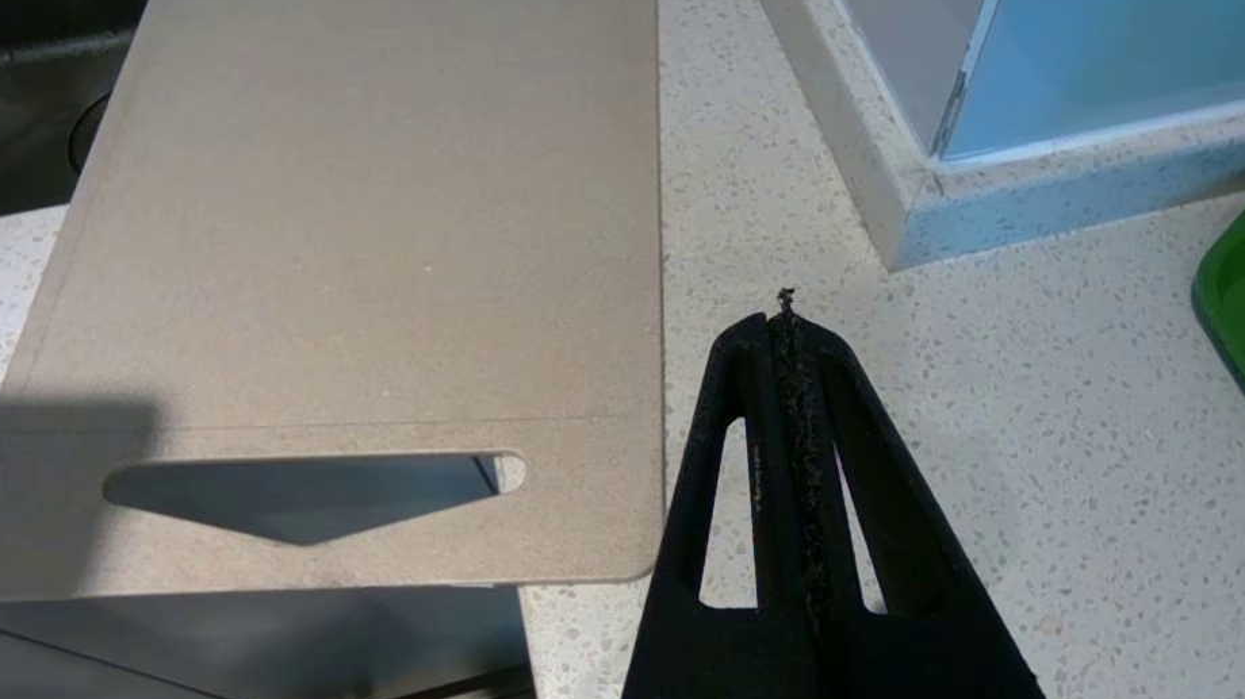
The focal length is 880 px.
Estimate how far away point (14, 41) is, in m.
0.716
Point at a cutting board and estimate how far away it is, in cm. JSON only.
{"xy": [352, 288], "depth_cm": 35.5}
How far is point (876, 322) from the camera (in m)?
0.347
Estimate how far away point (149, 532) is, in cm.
30.8
